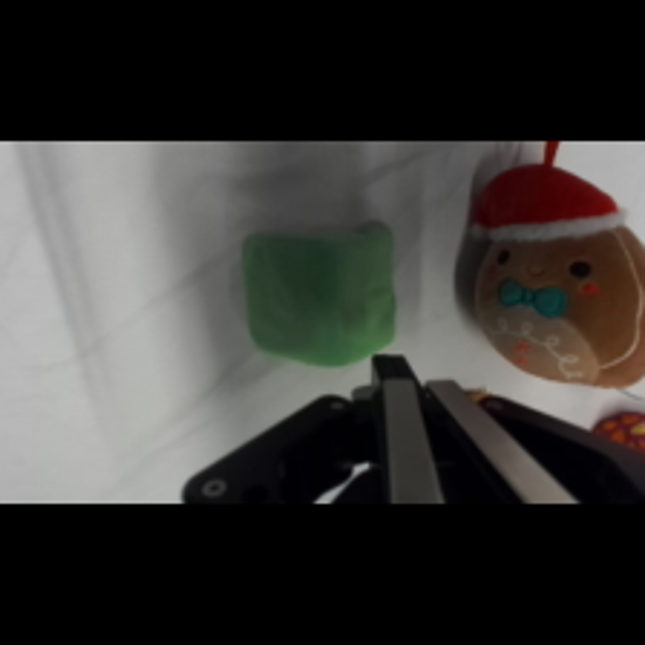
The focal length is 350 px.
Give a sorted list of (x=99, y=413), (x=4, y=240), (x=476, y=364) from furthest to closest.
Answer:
(x=476, y=364)
(x=99, y=413)
(x=4, y=240)

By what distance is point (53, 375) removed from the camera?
0.240 meters

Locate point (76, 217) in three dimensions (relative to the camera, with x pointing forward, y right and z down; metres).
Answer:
(0.214, -0.152, -0.067)

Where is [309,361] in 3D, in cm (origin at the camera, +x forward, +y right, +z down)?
(22.3, -0.9, 2.2)

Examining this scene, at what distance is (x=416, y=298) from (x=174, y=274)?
0.170 meters

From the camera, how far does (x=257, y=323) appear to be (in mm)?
231

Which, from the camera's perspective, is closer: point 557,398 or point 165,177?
point 165,177

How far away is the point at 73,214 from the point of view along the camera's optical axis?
21.3cm

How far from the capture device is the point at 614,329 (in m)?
0.181

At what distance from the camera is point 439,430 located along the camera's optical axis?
0.105 meters

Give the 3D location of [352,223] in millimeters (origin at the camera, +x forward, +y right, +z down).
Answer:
(236, 20, -71)

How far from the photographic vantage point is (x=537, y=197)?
7.82 inches

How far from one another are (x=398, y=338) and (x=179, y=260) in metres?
0.165

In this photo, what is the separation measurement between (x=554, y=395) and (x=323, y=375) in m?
0.202

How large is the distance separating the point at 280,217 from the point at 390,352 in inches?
5.02

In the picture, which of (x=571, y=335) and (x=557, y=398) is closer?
(x=571, y=335)

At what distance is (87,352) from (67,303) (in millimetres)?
35

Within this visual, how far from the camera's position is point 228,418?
26.7cm

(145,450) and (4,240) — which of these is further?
(145,450)

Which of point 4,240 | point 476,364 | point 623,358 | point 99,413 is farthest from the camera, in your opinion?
point 476,364

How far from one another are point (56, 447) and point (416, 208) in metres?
0.311

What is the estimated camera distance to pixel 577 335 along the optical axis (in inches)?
7.30

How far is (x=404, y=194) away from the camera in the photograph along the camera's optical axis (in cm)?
23.5
